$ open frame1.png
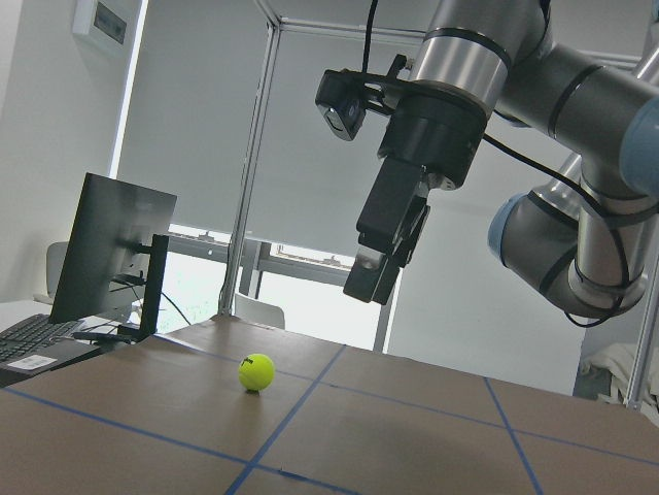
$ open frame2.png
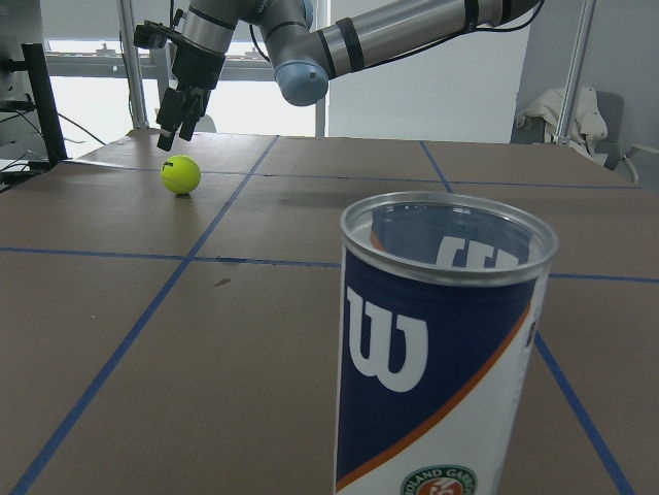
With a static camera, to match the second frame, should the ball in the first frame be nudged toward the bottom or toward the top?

Toward the top.

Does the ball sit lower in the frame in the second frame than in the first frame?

No.

